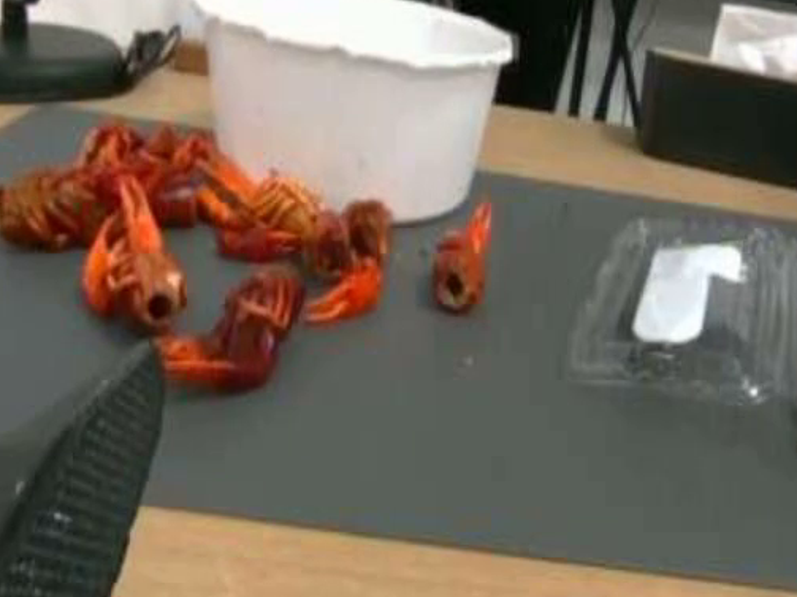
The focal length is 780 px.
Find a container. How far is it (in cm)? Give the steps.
Position in the image: (354, 94)
Edge pixels: (209, 67), (484, 129)
Apparent size = sqrt((484 - 209)^2 + (129 - 67)^2) = 282 px
Physical size ≈ 18.4 cm
Depth = focal length * physical size / apparent size = 780 * 18.4 / 282 = 50.9 cm
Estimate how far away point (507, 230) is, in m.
0.55
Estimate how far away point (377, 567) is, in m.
0.27
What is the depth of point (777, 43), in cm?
77.0
